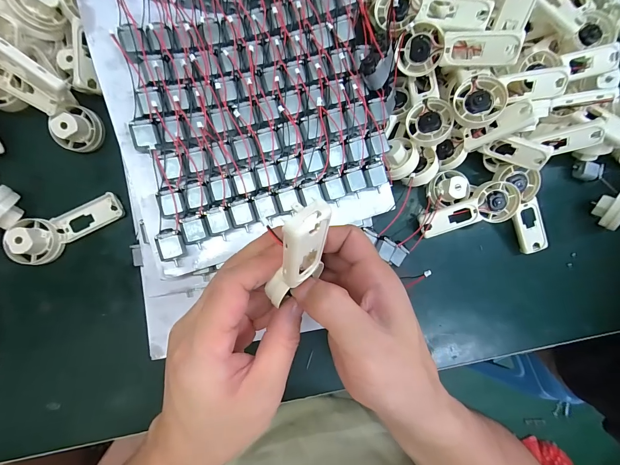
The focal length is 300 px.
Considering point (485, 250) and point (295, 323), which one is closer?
point (295, 323)

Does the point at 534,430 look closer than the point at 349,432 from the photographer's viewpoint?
No

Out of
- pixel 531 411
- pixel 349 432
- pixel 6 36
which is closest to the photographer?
pixel 6 36

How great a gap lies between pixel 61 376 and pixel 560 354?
2.288 feet

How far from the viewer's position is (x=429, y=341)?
0.997 ft

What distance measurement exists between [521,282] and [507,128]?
170 millimetres

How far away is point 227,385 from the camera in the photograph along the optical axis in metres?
0.152

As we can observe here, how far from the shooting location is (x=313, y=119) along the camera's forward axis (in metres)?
0.246

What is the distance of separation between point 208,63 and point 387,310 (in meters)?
0.230

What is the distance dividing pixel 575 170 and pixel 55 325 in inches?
21.41

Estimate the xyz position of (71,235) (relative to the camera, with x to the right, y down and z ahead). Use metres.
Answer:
(-0.217, 0.002, 0.269)

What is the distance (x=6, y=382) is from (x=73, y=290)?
0.315ft

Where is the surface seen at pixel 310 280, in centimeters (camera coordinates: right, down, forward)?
(0.0, 2.8, 17.5)

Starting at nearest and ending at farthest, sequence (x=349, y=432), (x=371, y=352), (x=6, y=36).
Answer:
(x=371, y=352) < (x=6, y=36) < (x=349, y=432)

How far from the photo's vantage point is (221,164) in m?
0.235

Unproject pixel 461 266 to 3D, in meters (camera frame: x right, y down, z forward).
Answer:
(0.162, 0.037, 0.315)

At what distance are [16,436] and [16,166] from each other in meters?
0.236

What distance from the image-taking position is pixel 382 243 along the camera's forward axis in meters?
0.275

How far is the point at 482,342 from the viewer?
0.309 m

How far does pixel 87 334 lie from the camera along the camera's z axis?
0.887 feet

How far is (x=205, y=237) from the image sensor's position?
0.235m

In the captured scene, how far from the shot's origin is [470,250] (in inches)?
12.37
